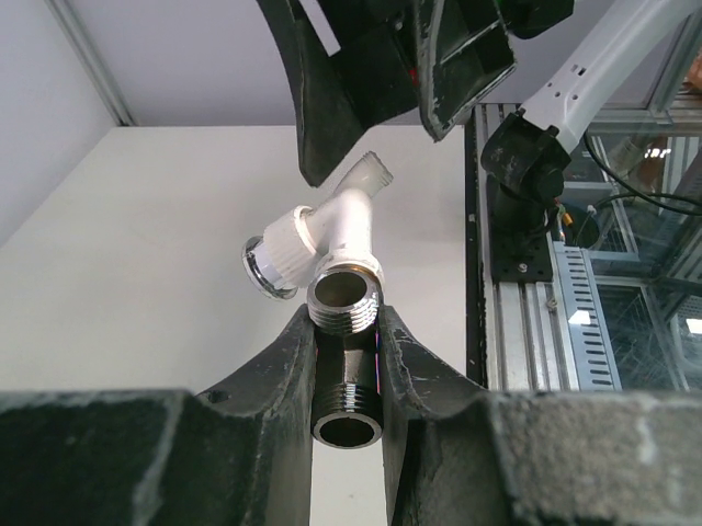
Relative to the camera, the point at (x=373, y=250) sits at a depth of 578 millimetres.
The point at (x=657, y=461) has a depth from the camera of 31 millimetres.
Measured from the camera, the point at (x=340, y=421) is 121 millimetres away.
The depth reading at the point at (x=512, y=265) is 523 millimetres.
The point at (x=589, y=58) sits 433 millimetres from the camera.
